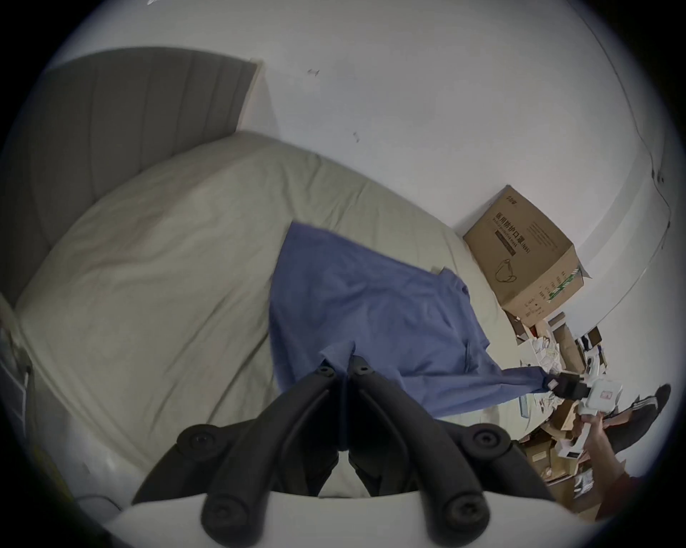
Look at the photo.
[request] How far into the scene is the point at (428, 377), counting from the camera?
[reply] The camera is 12.4 in from the point at (428, 377).
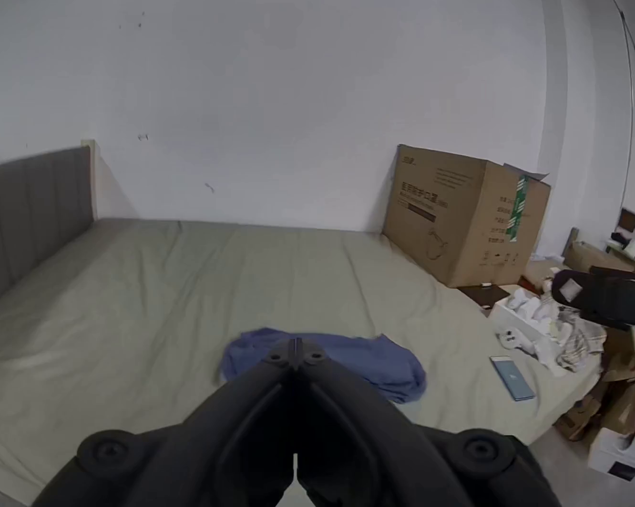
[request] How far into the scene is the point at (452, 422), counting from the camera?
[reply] The camera is 16.8 in from the point at (452, 422).
